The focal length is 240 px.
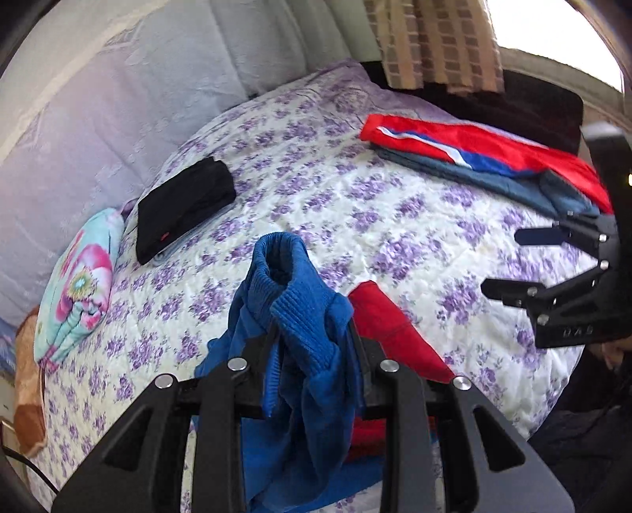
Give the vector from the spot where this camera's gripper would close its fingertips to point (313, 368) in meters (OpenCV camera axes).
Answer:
(0.000, 0.010, -0.038)

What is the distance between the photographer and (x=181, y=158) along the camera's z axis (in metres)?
0.604

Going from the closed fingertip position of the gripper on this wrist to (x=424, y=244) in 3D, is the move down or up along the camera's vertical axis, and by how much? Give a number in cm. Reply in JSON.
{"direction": "up", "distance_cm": 5.4}

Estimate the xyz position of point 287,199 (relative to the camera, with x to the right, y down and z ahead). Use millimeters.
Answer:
(-47, -113, 446)

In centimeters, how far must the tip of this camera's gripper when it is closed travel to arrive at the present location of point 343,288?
15.4

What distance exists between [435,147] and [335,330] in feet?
1.376

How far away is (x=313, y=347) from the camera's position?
9.5 centimetres

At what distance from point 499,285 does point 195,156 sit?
28.90 inches

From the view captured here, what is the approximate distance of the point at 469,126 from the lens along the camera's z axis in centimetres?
39.8

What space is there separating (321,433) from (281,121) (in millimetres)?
703

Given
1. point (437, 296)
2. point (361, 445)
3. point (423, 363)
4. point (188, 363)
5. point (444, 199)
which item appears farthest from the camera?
point (444, 199)

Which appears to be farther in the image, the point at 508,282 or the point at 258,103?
the point at 258,103

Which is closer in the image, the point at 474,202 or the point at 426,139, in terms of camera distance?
the point at 474,202

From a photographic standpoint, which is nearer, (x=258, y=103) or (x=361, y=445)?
(x=361, y=445)

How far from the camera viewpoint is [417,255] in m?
0.274

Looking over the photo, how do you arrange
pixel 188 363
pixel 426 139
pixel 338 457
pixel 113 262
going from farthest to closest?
pixel 113 262 > pixel 426 139 > pixel 188 363 > pixel 338 457

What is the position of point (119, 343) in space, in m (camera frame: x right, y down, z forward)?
(-0.358, 0.156, 0.325)

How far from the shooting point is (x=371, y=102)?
23.72 inches

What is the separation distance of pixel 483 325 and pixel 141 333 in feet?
1.628

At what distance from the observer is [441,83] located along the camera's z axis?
49.1 centimetres

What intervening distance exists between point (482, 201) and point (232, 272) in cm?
39.6

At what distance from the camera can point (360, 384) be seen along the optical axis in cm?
7.0

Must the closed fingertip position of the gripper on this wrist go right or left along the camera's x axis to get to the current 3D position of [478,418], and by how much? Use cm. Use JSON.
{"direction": "right", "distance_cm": 5.1}

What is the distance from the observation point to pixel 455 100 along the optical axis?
51.4 centimetres

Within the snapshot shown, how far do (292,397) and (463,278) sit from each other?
22.3 centimetres

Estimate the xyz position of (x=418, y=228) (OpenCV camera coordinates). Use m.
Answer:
(0.141, -0.042, 0.301)

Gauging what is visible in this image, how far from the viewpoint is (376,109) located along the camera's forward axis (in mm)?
606
